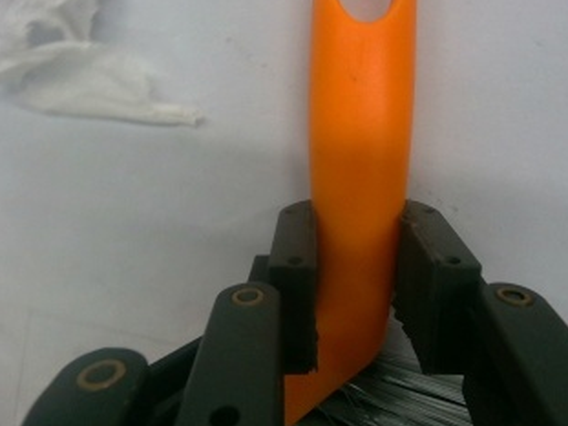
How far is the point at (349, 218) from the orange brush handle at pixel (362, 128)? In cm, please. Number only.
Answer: 1.9
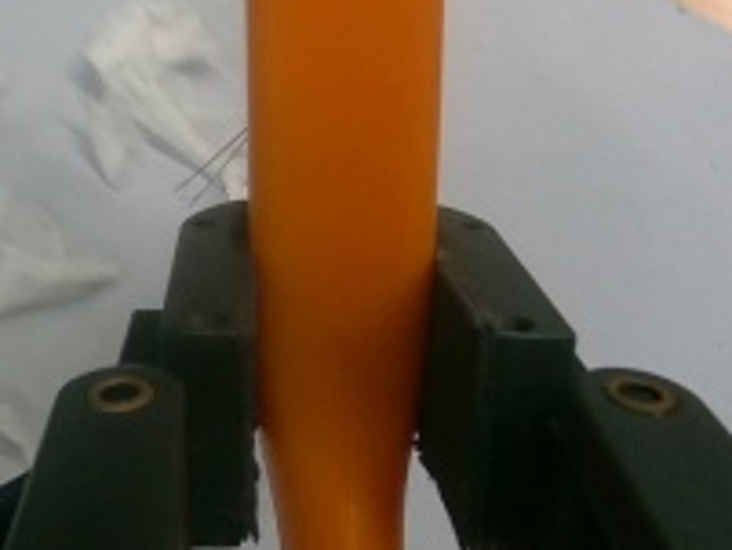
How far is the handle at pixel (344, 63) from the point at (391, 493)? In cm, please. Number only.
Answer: 5.1
